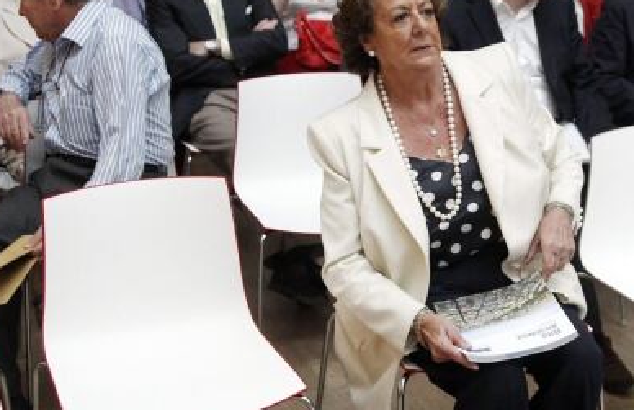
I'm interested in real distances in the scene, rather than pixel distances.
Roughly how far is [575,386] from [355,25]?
3.15ft

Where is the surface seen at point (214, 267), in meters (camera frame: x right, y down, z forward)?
(-0.25, 0.15, 2.90)

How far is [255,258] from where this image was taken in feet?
15.3

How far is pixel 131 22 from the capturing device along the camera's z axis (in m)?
3.38

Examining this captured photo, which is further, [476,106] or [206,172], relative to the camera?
[206,172]

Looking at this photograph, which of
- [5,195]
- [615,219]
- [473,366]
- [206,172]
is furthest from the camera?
[206,172]

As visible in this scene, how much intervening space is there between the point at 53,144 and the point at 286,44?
129 centimetres

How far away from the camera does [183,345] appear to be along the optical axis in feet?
9.27

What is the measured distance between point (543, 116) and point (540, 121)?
0.07ft

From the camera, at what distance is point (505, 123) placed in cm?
273

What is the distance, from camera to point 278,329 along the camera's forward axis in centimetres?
407

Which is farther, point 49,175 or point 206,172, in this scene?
point 206,172

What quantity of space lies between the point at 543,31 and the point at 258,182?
108cm

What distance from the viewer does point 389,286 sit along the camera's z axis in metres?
2.57

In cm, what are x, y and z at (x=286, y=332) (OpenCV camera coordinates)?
(-10, 44, 405)

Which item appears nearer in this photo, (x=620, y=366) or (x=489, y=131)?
(x=489, y=131)

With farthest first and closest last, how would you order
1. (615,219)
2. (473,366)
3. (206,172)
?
(206,172) → (615,219) → (473,366)

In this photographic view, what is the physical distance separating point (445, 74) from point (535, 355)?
70cm

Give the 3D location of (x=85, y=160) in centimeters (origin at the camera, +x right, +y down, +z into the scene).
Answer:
(-67, -13, 347)

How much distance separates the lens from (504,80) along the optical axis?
2.79m

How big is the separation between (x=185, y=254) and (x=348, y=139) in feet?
1.74

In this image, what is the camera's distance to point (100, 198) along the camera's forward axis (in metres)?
2.77

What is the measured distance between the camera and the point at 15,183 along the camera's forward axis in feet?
12.8
